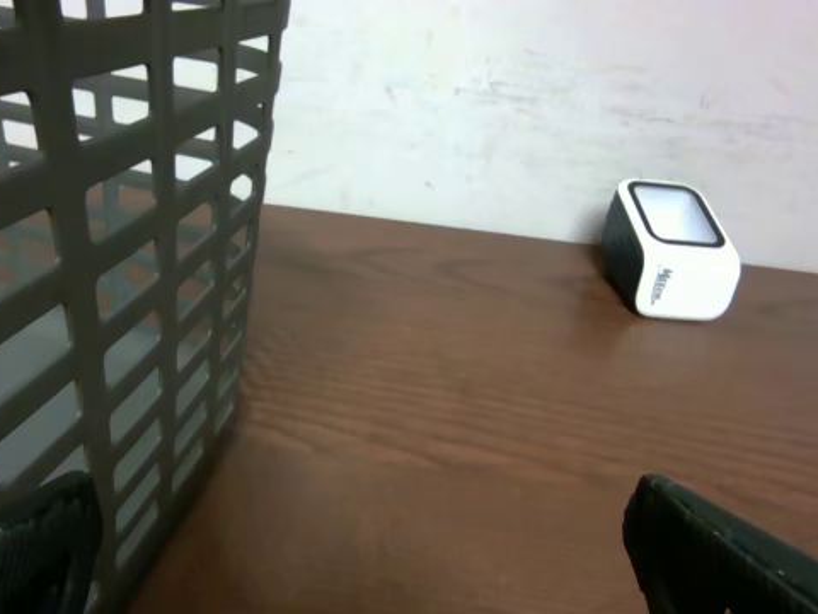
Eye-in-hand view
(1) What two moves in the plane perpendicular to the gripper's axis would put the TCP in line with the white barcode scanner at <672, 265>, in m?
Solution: 0.259 metres right, 0.096 metres down
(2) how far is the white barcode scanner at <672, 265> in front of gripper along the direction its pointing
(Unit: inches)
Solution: approx. 13.9 inches
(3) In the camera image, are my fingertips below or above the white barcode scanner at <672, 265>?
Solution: below
